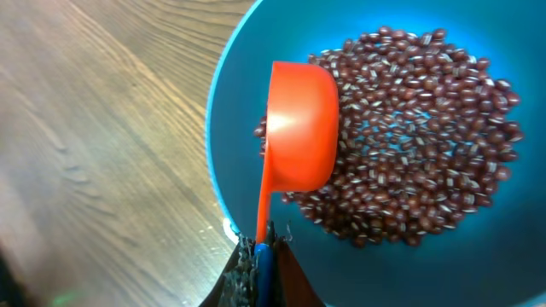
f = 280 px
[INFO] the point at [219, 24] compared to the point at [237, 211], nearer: The point at [237, 211]
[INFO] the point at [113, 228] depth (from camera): 32cm
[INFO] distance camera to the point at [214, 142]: 15cm
